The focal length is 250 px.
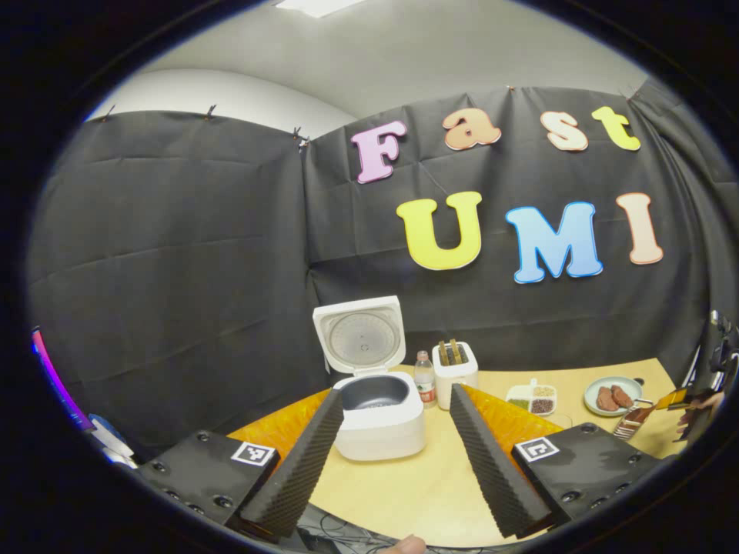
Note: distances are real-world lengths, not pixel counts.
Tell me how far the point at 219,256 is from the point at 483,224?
1071 millimetres

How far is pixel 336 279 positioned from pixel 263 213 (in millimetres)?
528

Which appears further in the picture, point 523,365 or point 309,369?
point 309,369

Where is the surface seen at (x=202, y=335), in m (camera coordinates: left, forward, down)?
(0.646, 0.763, 0.245)

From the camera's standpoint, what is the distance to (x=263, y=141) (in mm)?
1084

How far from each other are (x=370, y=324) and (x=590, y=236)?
87.9 cm

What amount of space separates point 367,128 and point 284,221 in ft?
2.341

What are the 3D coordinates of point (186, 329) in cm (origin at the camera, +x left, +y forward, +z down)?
(68.8, 71.1, 21.4)

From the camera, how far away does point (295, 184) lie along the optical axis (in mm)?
1280

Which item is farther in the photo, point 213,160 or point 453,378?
point 213,160

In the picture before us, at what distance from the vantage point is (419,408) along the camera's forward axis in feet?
1.544

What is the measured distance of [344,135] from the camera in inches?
46.25

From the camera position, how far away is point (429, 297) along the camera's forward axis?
1008 mm

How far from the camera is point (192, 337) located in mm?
724

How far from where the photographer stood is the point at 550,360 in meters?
0.755

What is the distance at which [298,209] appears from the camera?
1.281m

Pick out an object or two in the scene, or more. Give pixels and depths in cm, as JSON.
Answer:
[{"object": "white rice cooker", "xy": [378, 415], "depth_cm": 47.1}, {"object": "small bottle", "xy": [425, 377], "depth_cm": 69.4}]

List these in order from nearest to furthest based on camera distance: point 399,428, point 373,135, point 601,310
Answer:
point 399,428
point 601,310
point 373,135
